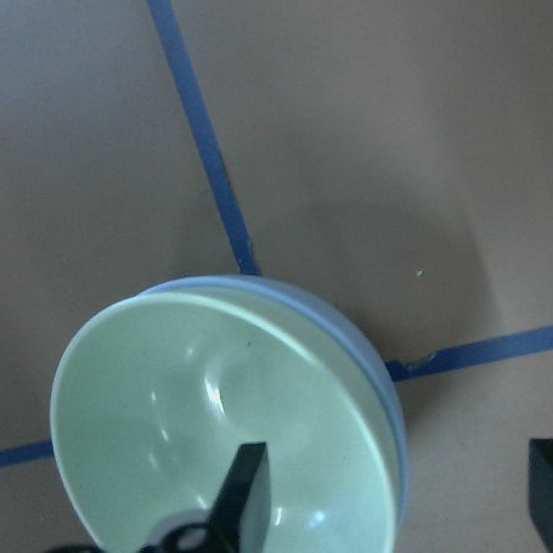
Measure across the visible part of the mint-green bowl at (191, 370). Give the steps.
Real size: about 13.6 cm
Edge pixels: (51, 415), (400, 415)
Size in the image = 400 - 51 = 349 px
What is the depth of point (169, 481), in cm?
25.3
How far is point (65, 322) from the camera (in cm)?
28.9
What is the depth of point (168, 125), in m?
0.250
